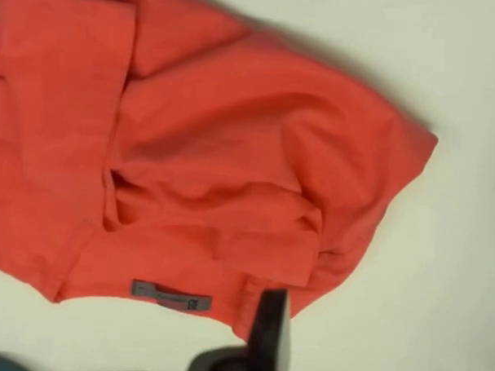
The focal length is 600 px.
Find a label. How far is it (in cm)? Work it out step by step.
Pixel: (171, 297)
Opposite edges: (131, 288), (210, 307)
Size in pixels = √((210 − 131)² + (307 − 288)²) = 81 px
Actual size ≈ 6.8 cm
Distance from the camera = focal length × actual size / size in pixels = 600 × 6.8 / 81 = 50.4 cm
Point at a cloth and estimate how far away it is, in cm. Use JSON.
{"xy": [190, 133], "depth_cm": 41.2}
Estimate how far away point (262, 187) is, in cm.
43.5
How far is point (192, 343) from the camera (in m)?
0.532
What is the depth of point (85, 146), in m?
0.407
